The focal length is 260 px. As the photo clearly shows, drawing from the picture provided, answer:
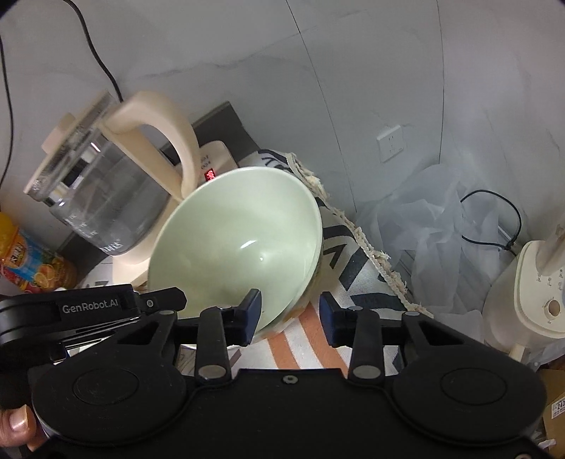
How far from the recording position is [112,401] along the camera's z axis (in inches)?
1.47

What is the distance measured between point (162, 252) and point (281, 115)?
1.129 feet

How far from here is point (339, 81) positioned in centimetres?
44.0

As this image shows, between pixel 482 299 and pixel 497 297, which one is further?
pixel 482 299

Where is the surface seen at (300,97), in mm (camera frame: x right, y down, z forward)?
(19, -246, 435)

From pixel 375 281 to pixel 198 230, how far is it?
0.158 m

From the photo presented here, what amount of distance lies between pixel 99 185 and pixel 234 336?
8.14 inches

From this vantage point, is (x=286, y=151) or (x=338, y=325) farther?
(x=286, y=151)

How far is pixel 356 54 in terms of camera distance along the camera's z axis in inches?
16.09

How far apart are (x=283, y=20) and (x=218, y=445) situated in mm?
467

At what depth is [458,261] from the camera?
618 mm

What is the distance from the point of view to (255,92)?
392 mm

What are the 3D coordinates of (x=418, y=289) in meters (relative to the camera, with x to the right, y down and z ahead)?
(0.344, 0.152, 0.632)

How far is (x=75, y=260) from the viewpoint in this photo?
37.8cm

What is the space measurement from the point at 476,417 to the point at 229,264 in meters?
0.206

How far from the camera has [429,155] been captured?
2.415ft

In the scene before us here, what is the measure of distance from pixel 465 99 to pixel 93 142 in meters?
0.765

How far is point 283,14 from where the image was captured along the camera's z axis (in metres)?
0.307

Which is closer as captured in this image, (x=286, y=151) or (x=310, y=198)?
(x=310, y=198)

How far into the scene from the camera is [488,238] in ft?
1.973

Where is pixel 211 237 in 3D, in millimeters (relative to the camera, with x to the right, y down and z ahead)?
(-70, 4, 228)

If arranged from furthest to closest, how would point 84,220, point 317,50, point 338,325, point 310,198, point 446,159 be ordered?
point 446,159
point 317,50
point 84,220
point 310,198
point 338,325

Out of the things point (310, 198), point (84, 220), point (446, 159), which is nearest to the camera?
point (310, 198)
